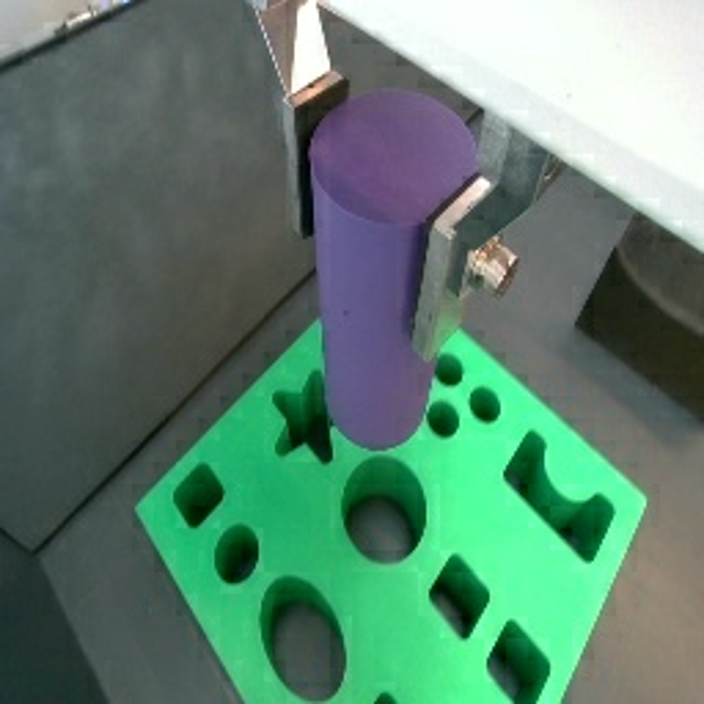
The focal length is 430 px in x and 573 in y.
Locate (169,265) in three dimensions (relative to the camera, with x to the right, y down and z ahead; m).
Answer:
(-0.140, -0.054, 0.344)

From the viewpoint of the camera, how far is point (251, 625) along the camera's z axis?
238mm

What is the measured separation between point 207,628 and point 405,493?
0.461 feet

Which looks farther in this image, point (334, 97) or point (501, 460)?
point (501, 460)

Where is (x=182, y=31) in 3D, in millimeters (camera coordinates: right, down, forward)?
(-129, -195, 343)

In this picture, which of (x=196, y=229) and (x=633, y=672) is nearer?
(x=633, y=672)

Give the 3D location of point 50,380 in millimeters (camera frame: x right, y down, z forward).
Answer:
(-208, 14, 303)

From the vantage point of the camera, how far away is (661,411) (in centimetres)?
35.5

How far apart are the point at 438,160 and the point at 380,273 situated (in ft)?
0.10

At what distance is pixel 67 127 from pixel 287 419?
0.728ft

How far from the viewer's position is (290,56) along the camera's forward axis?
12.8 centimetres

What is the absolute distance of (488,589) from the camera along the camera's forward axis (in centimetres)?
24.6

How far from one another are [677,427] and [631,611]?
132 millimetres

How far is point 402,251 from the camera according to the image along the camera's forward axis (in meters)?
0.12

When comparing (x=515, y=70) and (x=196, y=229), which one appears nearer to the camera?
(x=515, y=70)

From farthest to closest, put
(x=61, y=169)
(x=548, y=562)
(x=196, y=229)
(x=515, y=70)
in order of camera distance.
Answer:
1. (x=196, y=229)
2. (x=61, y=169)
3. (x=548, y=562)
4. (x=515, y=70)

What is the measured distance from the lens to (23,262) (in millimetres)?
292

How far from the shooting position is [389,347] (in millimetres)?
148

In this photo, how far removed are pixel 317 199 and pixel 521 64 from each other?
6.9 centimetres

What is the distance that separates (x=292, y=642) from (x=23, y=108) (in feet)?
1.06

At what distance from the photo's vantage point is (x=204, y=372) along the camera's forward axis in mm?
363

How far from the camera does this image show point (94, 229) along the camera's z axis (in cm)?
31.5

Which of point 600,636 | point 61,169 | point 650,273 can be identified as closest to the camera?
point 600,636
